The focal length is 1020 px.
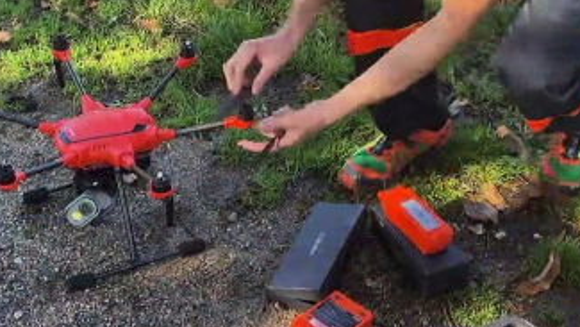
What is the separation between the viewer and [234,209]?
134 inches

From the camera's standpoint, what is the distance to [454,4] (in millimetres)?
2463

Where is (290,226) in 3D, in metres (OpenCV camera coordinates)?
(0.00, 0.20, 3.36)

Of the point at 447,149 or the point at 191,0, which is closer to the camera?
the point at 447,149

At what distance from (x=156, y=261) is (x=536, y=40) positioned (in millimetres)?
1302

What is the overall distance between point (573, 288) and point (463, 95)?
3.10 ft

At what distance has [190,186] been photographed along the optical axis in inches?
137

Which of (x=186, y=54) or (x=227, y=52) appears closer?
(x=186, y=54)

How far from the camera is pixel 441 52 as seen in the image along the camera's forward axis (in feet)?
8.29

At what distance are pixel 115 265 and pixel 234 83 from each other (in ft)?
2.31

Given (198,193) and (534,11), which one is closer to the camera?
(534,11)

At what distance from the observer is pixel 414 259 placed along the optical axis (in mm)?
3044

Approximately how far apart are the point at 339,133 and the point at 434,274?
0.80 meters

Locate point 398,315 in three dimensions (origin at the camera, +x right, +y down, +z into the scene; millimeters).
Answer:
(321, 448, 3093)

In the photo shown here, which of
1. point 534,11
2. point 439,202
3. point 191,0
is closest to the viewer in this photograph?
point 534,11

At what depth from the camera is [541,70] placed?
292cm

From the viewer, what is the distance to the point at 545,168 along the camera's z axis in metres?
3.44

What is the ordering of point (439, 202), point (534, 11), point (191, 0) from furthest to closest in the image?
point (191, 0) → point (439, 202) → point (534, 11)

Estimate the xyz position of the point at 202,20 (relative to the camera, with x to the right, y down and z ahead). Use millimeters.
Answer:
(-354, -578, 4115)

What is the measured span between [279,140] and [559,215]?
3.77 feet

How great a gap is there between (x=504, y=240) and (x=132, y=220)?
1.19 meters

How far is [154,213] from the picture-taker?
133 inches

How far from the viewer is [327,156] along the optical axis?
11.7 feet
